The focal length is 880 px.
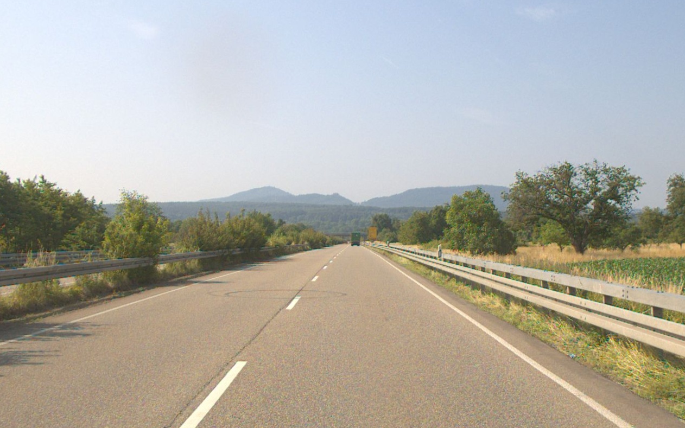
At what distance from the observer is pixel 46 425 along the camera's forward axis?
7195mm

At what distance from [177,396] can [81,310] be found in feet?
33.7

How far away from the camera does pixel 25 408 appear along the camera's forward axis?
8.03 meters

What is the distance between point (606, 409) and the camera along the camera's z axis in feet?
26.0

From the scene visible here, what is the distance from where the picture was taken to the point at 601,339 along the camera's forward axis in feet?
39.5

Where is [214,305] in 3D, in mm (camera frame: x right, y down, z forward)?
(-2856, 1948, 19593)

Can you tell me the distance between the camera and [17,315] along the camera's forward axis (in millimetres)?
17618

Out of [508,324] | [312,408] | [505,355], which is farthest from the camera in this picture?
[508,324]

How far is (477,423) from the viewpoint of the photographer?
7.34 metres

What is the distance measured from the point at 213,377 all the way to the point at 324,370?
131 centimetres

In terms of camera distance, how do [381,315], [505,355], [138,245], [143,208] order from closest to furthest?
[505,355]
[381,315]
[138,245]
[143,208]

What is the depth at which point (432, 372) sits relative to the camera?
1006 cm

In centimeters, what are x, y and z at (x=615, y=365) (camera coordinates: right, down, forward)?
(348, 185, 1103)

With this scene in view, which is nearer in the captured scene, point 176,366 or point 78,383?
point 78,383

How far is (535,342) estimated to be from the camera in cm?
1308

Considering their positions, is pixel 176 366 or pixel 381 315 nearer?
pixel 176 366

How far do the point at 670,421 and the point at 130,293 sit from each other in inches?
718

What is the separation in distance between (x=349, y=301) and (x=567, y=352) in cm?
930

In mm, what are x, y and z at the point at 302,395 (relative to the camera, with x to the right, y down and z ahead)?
(-400, 1709, 8622)

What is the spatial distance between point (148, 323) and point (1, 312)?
333cm

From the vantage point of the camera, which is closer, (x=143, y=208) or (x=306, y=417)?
(x=306, y=417)

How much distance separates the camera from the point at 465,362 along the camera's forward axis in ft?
35.8

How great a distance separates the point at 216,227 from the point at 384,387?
33.6m
